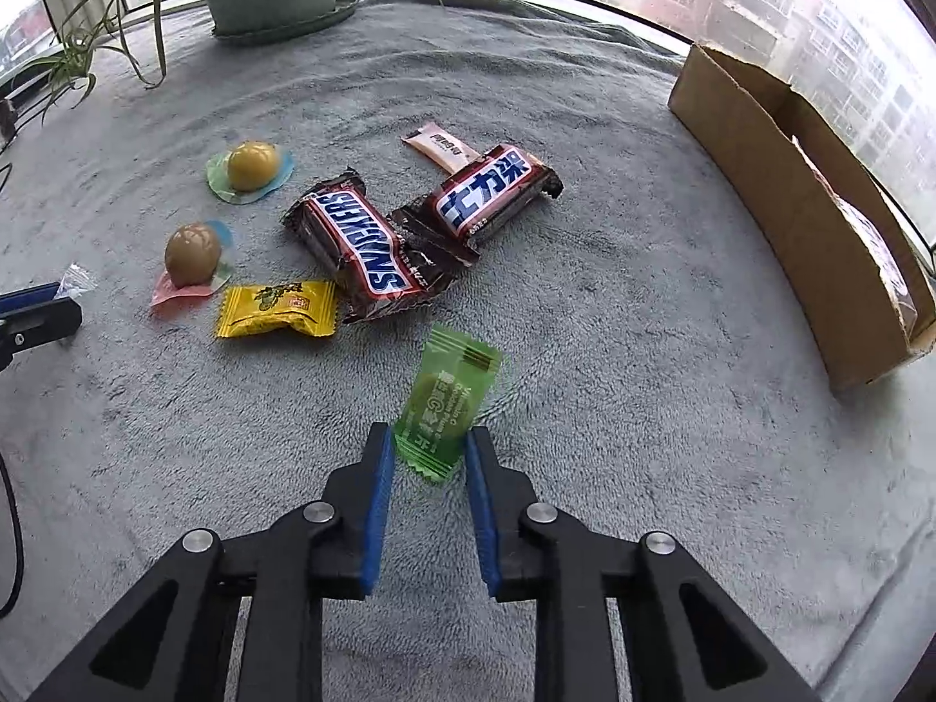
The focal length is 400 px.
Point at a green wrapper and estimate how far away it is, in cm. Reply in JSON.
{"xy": [446, 396], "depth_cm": 11.4}
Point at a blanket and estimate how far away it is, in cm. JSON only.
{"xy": [647, 330], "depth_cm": 14.3}
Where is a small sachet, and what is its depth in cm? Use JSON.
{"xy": [440, 148], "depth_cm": 17.9}
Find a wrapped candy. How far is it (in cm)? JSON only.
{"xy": [277, 310], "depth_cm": 13.1}
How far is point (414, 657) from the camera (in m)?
0.092
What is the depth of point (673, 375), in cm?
13.4
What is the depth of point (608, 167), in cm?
18.5
